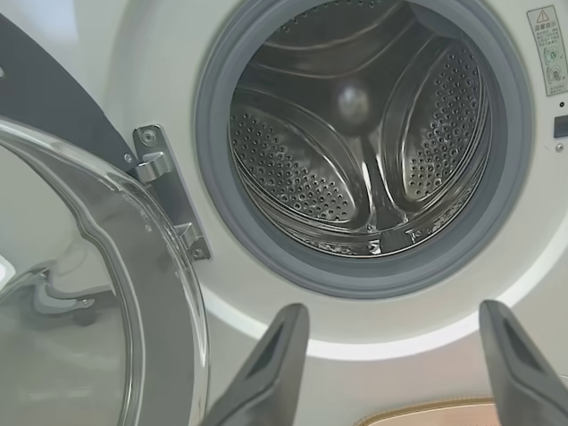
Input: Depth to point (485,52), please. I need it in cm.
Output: 39.1 centimeters.
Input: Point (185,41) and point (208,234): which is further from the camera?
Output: Point (208,234).
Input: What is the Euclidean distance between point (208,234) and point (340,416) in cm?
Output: 29.0 centimeters.
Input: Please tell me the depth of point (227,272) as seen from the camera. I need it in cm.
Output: 51.2 centimeters.
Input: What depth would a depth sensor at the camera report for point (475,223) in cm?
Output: 45.9 centimeters.
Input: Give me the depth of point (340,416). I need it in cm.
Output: 55.0 centimeters.
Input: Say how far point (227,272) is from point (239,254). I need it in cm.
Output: 2.6 centimeters.
